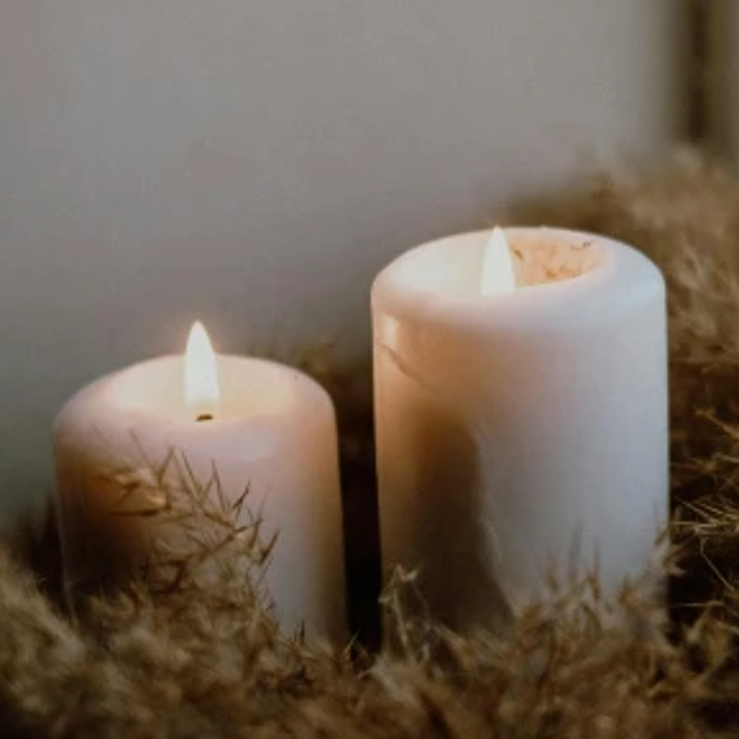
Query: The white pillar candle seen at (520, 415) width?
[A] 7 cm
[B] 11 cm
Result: A
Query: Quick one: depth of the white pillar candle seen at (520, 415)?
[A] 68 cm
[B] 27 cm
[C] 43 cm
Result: A
